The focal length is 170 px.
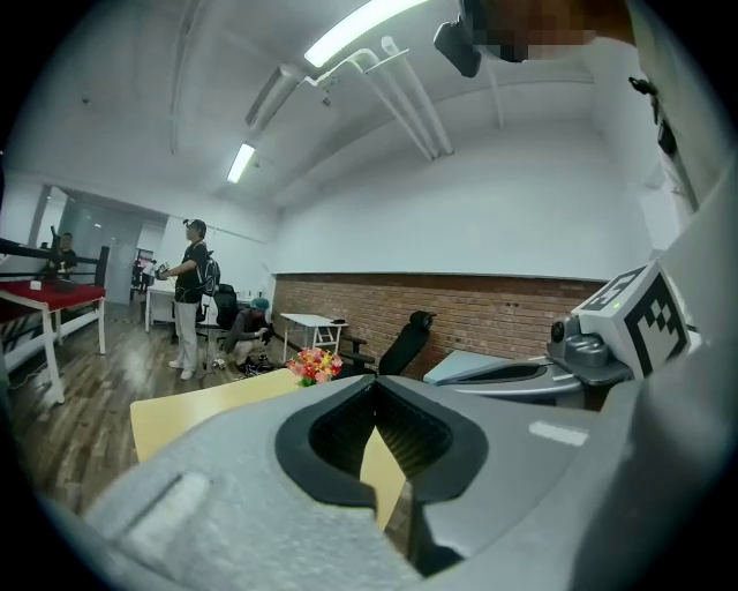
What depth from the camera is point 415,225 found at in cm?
170.7

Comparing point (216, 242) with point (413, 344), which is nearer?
point (413, 344)

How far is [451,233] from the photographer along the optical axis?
4.837 feet

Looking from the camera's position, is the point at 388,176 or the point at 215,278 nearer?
the point at 215,278

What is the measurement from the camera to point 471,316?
1.403 metres

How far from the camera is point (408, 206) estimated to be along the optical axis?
1.780m

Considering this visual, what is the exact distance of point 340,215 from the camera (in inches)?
97.40

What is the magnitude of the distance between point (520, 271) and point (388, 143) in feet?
7.094

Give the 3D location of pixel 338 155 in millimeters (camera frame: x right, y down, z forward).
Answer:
(-505, -2028, 2196)

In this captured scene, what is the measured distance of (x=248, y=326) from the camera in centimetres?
181.0

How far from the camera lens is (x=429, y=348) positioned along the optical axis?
1587 millimetres

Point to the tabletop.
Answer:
[196,404]

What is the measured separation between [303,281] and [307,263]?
393mm

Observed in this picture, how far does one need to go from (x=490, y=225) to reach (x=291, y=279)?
345.5cm

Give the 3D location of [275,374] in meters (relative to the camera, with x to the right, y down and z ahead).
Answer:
(-0.398, 0.344, 0.619)

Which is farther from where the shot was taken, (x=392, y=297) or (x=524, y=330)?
(x=392, y=297)

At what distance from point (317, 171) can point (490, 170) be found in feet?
8.597

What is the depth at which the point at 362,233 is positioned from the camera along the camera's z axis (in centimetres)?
215.4
